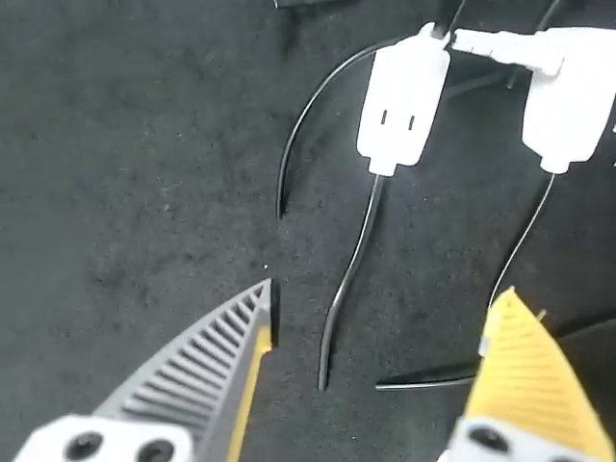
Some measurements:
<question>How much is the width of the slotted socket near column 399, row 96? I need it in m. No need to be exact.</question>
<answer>0.03</answer>
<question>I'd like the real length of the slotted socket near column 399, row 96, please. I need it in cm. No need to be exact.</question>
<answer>6</answer>
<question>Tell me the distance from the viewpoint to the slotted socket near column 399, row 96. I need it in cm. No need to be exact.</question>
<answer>18</answer>
